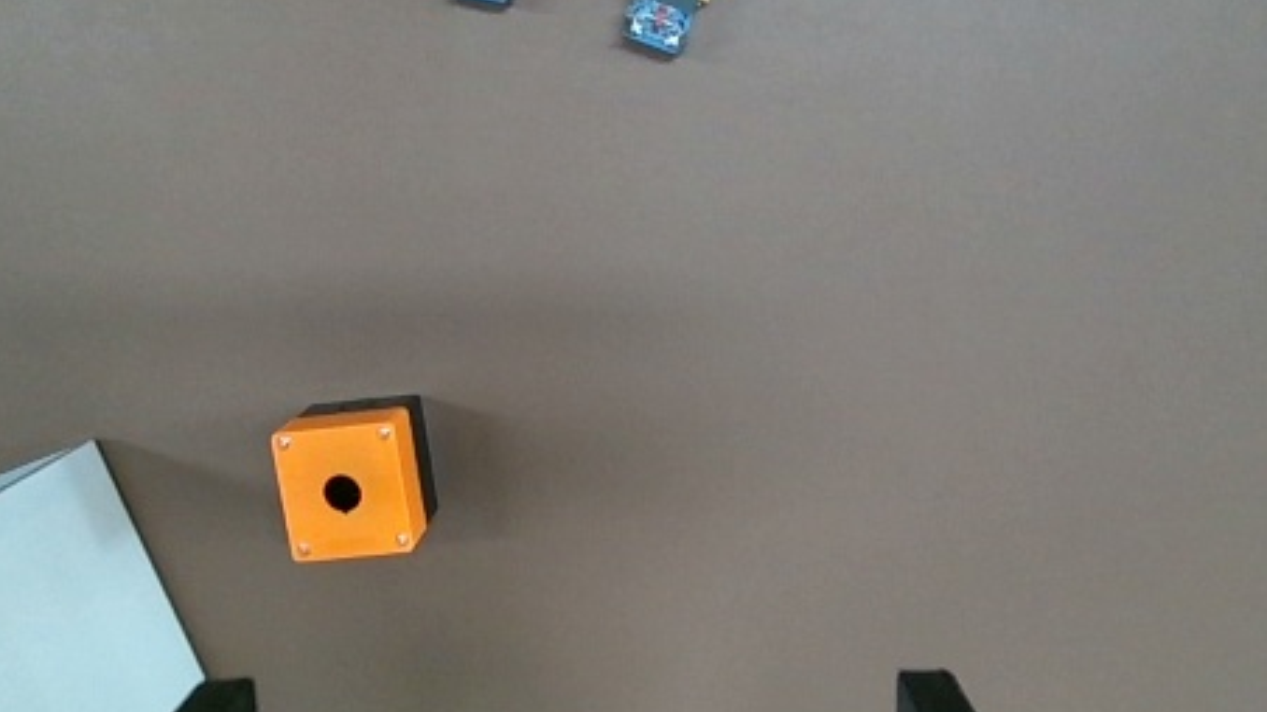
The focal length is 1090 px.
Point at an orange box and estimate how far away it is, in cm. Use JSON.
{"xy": [354, 463], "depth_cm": 61.7}
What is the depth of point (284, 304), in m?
0.667
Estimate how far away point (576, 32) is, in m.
0.632
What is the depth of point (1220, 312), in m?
0.642
